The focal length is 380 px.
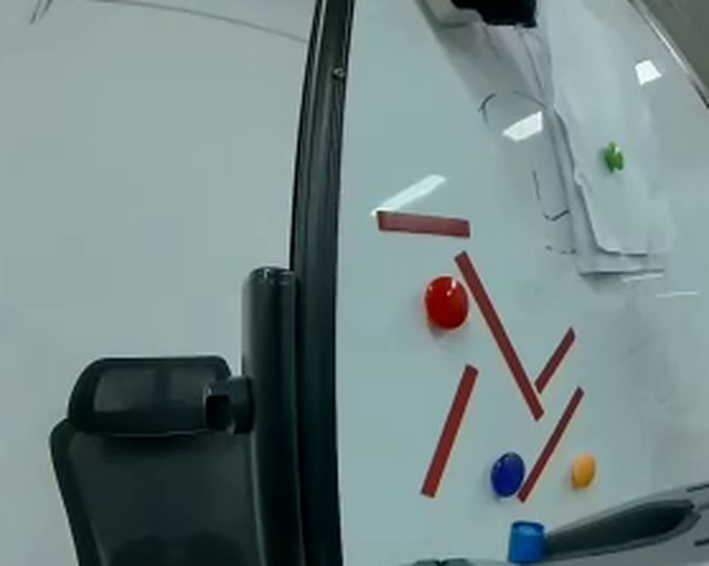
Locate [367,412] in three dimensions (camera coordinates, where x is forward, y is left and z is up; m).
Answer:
(0.181, -0.005, -0.063)

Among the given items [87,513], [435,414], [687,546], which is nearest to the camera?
[687,546]

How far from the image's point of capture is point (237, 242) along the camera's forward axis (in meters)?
0.173

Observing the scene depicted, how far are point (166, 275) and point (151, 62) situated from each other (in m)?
0.103

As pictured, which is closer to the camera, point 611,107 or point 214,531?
point 214,531

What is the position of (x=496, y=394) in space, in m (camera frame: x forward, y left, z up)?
(0.220, -0.088, -0.068)

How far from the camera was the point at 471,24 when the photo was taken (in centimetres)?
27.1

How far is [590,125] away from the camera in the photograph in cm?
32.4

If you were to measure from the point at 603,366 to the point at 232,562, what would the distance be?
310mm

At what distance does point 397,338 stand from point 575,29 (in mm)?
396

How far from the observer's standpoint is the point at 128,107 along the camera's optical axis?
0.538 feet

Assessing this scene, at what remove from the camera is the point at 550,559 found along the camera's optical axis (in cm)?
12.1

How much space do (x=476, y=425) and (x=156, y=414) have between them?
0.557ft

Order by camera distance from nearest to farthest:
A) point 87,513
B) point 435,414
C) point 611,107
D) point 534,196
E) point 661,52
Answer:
point 87,513, point 435,414, point 534,196, point 611,107, point 661,52

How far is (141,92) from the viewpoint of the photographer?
16.7cm

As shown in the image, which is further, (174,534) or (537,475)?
(537,475)

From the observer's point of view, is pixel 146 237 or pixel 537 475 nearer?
pixel 146 237

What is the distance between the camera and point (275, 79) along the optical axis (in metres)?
0.196

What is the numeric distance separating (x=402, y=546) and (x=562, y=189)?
289 millimetres

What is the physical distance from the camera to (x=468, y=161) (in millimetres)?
242

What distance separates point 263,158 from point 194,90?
4.7 centimetres

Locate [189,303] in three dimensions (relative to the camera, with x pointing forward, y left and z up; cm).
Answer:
(15.9, 6.9, -0.7)

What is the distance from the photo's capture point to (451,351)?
0.210m
